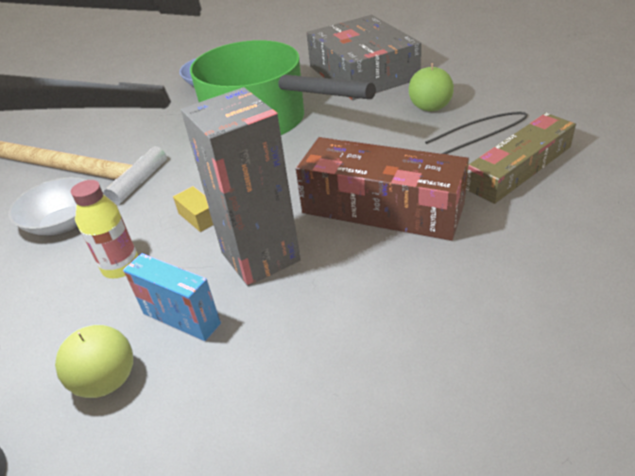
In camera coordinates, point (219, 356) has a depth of 0.560 meters.
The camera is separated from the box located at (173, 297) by 0.548 meters.
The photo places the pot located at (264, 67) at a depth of 0.953 meters.
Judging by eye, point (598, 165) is 0.739 meters from the camera.
